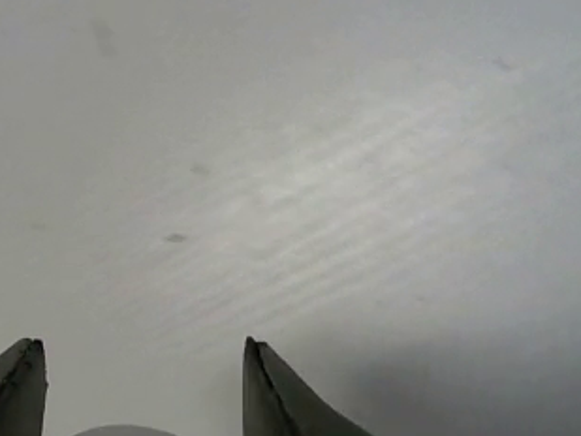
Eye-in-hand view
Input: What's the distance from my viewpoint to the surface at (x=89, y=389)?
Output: 23.0 centimeters
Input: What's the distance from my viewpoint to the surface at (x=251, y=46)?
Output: 21.9 centimeters
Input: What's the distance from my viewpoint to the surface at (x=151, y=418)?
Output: 22.3 centimeters
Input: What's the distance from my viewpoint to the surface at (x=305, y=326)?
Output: 21.0 centimeters
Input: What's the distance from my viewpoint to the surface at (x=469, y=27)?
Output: 20.1 centimeters
